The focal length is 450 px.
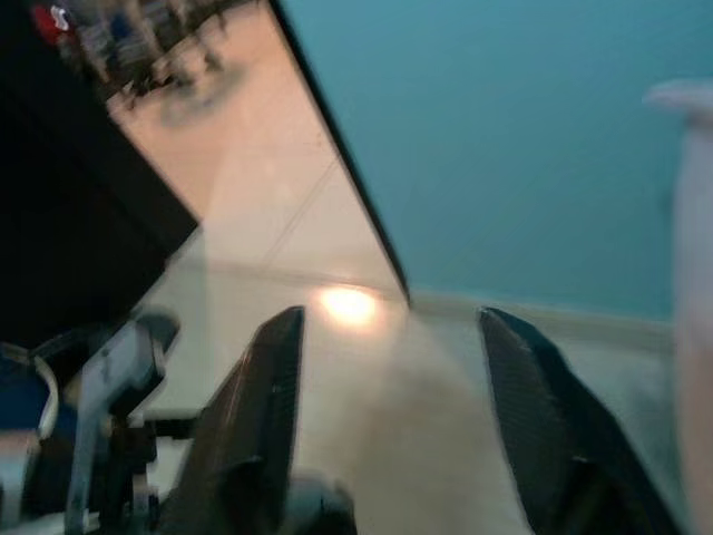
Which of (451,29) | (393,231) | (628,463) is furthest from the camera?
(393,231)

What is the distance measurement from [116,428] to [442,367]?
24.92 inches

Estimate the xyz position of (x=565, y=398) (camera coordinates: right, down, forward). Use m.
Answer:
(0.035, 0.023, 0.076)

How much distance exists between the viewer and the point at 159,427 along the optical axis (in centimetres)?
27.7

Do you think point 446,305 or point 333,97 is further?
point 446,305

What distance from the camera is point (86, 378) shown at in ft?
0.846

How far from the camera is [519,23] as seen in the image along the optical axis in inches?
16.21

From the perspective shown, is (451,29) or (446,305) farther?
(446,305)

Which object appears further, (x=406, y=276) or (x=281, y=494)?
(x=406, y=276)

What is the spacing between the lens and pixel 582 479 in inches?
2.72

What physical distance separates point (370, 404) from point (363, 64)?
558 millimetres

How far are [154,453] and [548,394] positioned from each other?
25.9 centimetres

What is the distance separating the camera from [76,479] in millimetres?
237

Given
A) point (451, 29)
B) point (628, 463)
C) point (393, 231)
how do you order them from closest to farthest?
point (628, 463) → point (451, 29) → point (393, 231)

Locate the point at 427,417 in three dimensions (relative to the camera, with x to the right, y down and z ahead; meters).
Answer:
(0.120, 0.263, 0.772)

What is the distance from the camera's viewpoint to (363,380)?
83.2 centimetres

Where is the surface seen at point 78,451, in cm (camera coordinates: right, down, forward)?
(-14.7, 10.0, 23.9)

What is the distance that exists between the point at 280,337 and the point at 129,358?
0.200m

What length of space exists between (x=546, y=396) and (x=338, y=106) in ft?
1.851

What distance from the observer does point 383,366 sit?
0.840 metres

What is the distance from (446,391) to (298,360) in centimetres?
74.4

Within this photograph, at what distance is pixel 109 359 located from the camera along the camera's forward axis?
25.8 cm

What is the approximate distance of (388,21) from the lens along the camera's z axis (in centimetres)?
46.5
